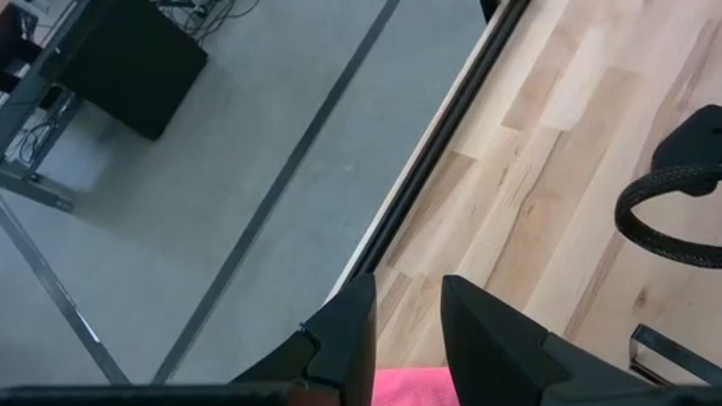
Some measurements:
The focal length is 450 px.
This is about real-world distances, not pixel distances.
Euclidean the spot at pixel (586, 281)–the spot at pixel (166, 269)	1.99 metres
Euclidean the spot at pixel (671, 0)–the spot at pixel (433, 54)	1.43 metres
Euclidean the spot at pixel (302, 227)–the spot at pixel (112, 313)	1.08 metres
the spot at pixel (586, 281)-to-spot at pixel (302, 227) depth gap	1.35 metres
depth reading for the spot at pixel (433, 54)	1.92 metres
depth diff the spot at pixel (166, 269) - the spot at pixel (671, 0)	1.54 metres
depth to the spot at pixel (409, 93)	1.88 metres
